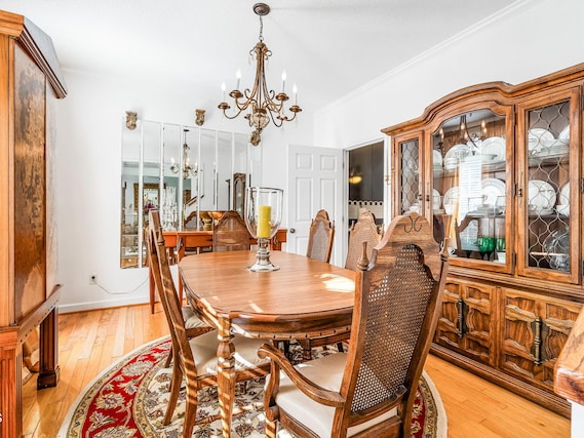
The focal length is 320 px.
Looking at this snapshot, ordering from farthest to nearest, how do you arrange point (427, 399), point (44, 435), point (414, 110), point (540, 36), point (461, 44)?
point (414, 110) → point (461, 44) → point (540, 36) → point (427, 399) → point (44, 435)

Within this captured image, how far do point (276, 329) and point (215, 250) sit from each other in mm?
2125

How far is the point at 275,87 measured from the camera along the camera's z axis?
3.96 m

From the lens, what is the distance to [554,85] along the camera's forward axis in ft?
5.93

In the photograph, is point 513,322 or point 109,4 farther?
point 109,4

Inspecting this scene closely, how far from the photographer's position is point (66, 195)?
139 inches

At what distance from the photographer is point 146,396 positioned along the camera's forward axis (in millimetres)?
1914

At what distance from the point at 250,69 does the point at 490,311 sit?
123 inches

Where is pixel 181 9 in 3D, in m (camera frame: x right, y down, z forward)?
(-0.84, -1.58, 2.44)

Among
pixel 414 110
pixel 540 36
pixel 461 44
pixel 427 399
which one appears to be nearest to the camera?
pixel 427 399

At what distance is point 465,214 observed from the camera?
244cm

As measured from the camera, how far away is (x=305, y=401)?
110cm

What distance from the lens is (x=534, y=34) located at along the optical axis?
229cm

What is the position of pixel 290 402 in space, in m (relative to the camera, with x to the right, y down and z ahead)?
(0.00, 0.64, 1.12)

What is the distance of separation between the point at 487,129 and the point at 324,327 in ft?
6.34

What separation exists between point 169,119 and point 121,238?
1.56m

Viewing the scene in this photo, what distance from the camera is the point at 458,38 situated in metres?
2.77

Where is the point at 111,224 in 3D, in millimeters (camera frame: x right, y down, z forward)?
(-2087, 60, 3750)

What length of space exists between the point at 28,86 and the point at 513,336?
289cm

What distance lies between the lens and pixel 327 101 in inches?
175

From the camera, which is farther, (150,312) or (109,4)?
(150,312)

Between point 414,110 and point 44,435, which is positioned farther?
point 414,110

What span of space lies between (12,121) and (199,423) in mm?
1591
